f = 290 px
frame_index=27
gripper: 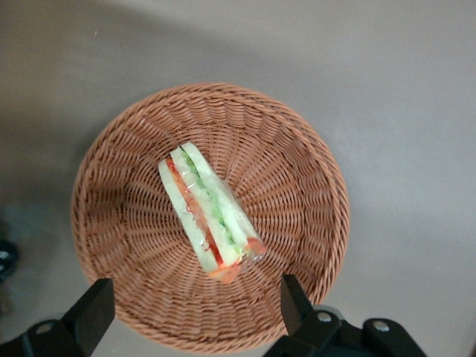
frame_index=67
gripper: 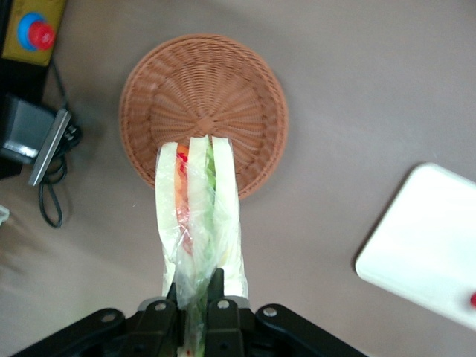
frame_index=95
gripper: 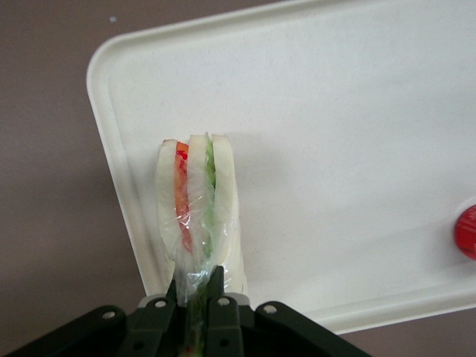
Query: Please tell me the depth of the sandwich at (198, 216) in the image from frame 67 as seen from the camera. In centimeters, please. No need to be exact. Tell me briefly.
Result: 14 centimetres or so.
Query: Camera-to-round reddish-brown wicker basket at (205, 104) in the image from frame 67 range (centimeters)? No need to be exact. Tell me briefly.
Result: It's roughly 52 centimetres from the lens.
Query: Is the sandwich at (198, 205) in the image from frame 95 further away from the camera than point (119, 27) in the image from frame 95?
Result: no
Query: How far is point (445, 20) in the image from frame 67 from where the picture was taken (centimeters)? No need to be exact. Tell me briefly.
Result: That's 48 centimetres.
